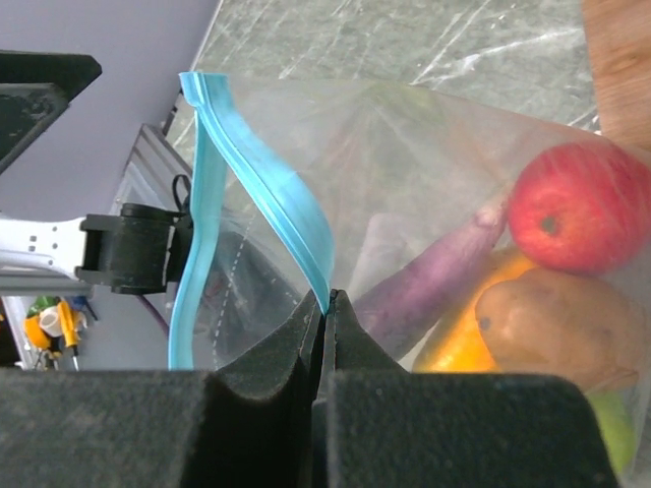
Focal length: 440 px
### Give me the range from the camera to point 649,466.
Estimated at 25 cm.

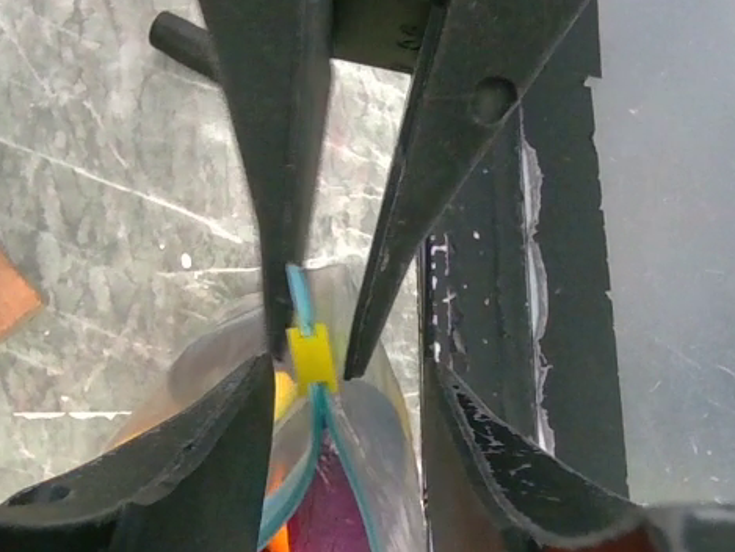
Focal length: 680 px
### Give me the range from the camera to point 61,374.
Estimated at 36 cm.

